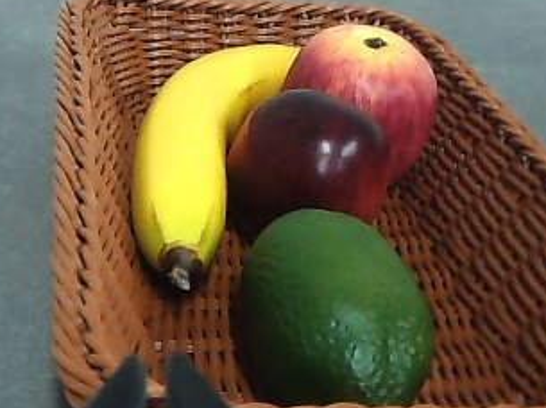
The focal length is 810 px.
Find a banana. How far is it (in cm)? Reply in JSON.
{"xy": [188, 153], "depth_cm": 31.1}
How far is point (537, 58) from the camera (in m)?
0.58
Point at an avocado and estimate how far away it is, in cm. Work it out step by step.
Location: (339, 310)
Edges: (235, 304), (428, 308)
Size in the image = sqrt((428 - 235)^2 + (308 - 304)^2) = 193 px
Physical size: about 6.0 cm
Distance from the camera = focal length * physical size / size in the image = 810 * 6.0 / 193 = 25.2 cm
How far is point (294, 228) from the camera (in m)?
0.27
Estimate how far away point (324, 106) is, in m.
0.31
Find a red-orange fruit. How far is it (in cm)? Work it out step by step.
Location: (371, 76)
Edges: (317, 36), (427, 138)
Size in the image = sqrt((427 - 317)^2 + (138 - 36)^2) = 150 px
Physical size: about 6.5 cm
Distance from the camera = focal length * physical size / size in the image = 810 * 6.5 / 150 = 35.1 cm
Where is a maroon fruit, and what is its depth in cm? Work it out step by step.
Location: (308, 156)
Edges: (227, 168), (389, 147)
Size in the image = sqrt((389 - 227)^2 + (168 - 147)^2) = 163 px
Physical size: about 6.1 cm
Distance from the camera = focal length * physical size / size in the image = 810 * 6.1 / 163 = 30.3 cm
